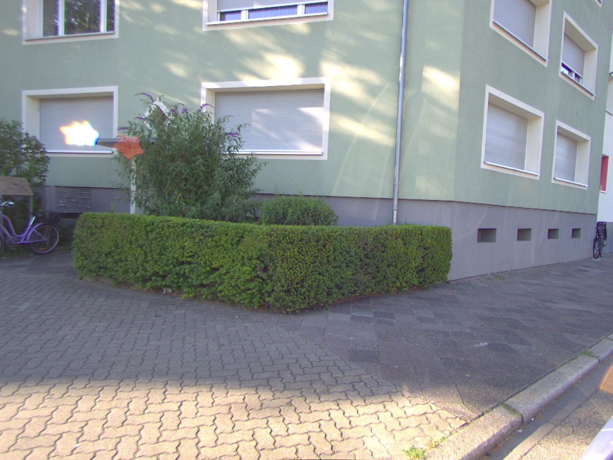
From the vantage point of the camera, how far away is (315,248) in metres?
5.04

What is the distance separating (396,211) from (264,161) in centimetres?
282

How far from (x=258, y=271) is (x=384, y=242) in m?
2.20

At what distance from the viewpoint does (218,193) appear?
6.24m

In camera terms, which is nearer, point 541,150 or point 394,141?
point 394,141

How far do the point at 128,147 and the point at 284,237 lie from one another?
327cm

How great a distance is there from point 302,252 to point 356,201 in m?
3.56

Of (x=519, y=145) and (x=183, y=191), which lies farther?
(x=519, y=145)

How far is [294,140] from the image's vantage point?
28.9ft

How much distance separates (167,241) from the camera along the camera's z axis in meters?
5.24

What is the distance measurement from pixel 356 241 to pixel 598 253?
1303 centimetres

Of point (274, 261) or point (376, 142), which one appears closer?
point (274, 261)

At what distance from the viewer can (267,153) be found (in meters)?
8.64

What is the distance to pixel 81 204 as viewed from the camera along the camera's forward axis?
30.0 ft

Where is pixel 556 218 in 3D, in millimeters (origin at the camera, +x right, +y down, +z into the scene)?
(7384, -320, 10939)

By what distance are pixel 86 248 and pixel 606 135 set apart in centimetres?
1737

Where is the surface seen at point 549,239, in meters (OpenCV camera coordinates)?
(7.02, 0.25, 10.72)

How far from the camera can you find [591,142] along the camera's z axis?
40.2ft

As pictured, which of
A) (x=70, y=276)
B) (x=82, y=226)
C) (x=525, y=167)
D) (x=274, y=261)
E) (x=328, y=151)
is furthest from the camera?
(x=525, y=167)

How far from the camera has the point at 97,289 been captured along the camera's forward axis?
5483 millimetres

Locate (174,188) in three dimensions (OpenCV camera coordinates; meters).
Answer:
(-2.19, -0.66, 6.41)

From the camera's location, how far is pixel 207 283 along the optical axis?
5362 millimetres

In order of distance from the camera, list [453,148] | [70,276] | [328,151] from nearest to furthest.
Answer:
1. [70,276]
2. [453,148]
3. [328,151]
